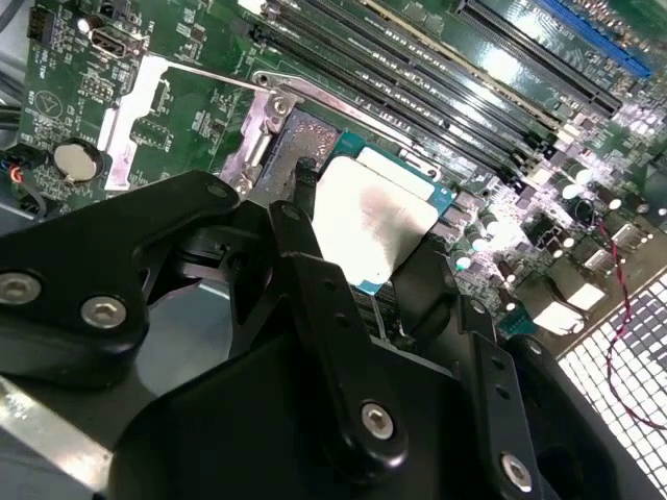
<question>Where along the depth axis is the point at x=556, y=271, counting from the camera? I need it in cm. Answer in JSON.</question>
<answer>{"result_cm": 23.6}</answer>
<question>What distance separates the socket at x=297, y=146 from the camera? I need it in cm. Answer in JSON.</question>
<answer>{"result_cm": 20.1}</answer>
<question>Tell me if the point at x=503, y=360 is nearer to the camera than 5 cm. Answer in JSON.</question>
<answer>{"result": false}</answer>
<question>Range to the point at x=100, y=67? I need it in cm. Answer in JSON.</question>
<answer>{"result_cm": 18.4}</answer>
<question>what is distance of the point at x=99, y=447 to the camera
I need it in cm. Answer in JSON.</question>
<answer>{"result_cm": 5.5}</answer>
